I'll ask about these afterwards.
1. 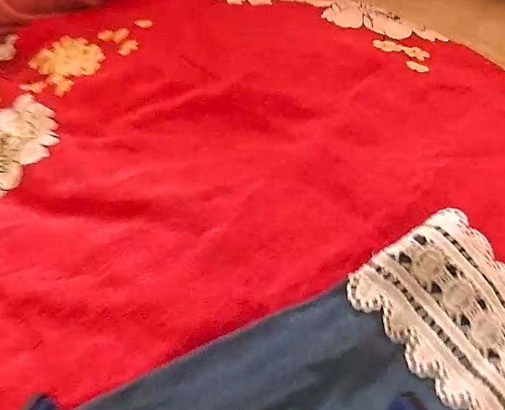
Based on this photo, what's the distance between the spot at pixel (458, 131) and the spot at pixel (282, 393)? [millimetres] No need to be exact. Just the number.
208
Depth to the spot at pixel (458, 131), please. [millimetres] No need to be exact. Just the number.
255
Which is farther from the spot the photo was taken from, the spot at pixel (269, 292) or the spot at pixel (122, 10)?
spot at pixel (122, 10)
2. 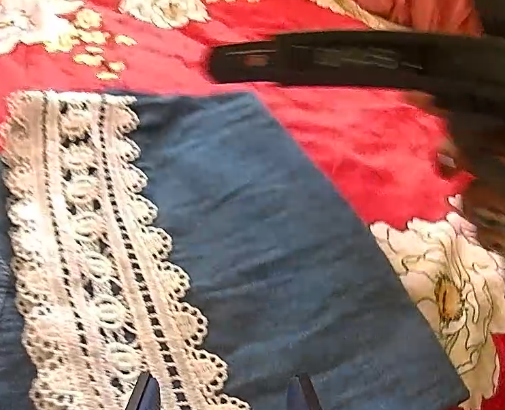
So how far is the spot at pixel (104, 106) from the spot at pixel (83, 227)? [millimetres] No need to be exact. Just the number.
78
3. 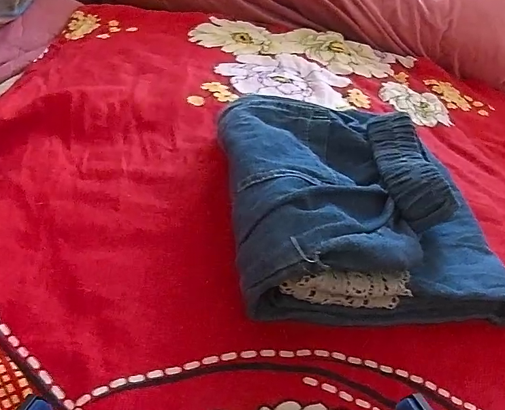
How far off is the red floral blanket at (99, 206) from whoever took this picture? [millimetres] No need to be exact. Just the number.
256
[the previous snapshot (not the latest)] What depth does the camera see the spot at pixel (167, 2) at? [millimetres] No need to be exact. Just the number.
446
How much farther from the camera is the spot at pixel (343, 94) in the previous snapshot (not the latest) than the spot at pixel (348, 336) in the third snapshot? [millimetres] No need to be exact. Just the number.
180
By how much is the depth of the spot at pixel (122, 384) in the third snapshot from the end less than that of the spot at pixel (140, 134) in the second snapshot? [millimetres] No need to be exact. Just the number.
65
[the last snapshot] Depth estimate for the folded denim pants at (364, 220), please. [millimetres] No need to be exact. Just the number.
211
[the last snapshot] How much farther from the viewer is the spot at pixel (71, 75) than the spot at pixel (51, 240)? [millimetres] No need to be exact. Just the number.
207
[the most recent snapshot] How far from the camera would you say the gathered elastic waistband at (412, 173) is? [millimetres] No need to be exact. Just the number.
229
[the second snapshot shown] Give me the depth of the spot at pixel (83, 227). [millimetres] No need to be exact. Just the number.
160
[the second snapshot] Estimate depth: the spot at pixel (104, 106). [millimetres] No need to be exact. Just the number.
207
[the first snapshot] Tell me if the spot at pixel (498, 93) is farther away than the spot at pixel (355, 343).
Yes.
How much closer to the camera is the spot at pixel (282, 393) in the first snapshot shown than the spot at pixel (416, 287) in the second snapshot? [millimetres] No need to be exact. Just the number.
64
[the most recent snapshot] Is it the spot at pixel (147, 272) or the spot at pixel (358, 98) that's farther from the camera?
spot at pixel (358, 98)
